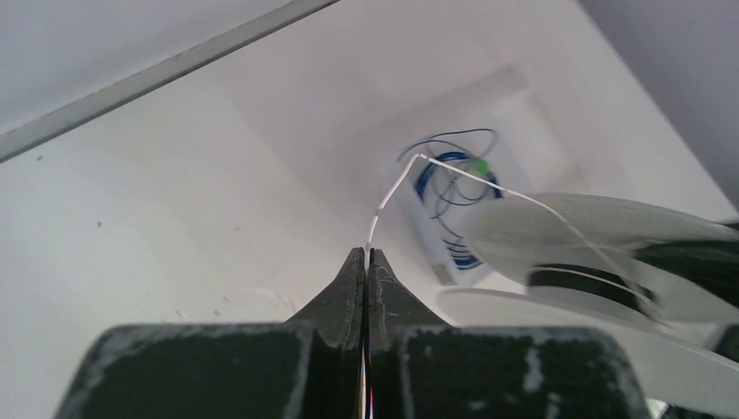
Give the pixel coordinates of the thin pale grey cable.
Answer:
(396, 188)

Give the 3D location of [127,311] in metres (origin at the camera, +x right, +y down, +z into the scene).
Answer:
(-0.234, 0.096, 0.357)

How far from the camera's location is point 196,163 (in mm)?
403

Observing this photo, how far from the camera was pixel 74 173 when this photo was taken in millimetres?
369

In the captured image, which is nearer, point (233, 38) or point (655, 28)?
point (233, 38)

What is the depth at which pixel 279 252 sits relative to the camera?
407 mm

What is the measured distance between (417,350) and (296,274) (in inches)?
15.31

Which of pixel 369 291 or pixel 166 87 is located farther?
pixel 166 87

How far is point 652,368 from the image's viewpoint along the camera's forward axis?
18.1 cm

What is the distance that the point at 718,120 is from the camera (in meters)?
0.62

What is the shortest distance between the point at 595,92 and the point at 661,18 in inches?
6.60

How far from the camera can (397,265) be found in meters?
0.44

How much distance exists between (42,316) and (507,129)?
56.7 centimetres

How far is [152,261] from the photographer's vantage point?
37.2cm

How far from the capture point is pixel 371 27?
50.2 centimetres

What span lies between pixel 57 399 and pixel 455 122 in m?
0.52

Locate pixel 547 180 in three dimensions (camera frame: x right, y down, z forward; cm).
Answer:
(24.9, -4.3, 52.7)
